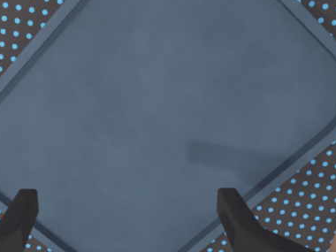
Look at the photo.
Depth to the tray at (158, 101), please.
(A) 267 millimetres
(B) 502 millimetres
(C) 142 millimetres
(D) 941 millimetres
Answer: A
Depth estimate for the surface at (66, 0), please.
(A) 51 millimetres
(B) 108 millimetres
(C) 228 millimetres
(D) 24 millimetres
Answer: C
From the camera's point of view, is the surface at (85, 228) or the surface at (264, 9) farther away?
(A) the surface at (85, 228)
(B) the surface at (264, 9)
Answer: A
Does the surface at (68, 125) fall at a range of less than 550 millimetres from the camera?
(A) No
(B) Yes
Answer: B
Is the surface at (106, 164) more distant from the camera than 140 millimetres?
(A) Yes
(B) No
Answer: A
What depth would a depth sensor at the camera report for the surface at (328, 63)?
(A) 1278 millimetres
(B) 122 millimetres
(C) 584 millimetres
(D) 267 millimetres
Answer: D
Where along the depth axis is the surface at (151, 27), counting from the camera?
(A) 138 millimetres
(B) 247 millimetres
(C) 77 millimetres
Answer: B
